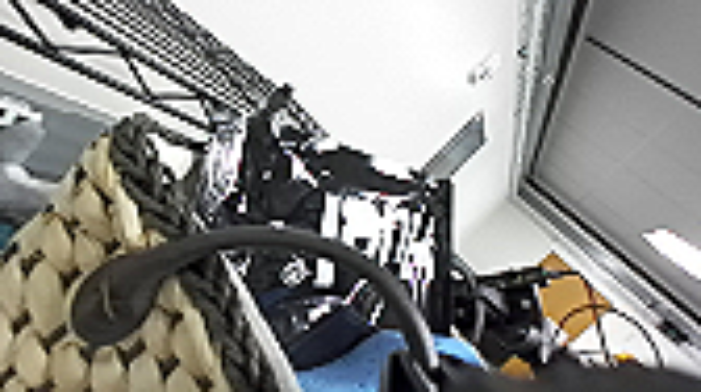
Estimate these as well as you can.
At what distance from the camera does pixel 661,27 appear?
58.2 inches
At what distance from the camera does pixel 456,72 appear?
52.9 inches
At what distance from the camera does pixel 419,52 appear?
43.9 inches
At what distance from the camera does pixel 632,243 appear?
129.6 inches
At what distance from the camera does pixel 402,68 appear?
44.1 inches
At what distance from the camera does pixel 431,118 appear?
58.6 inches
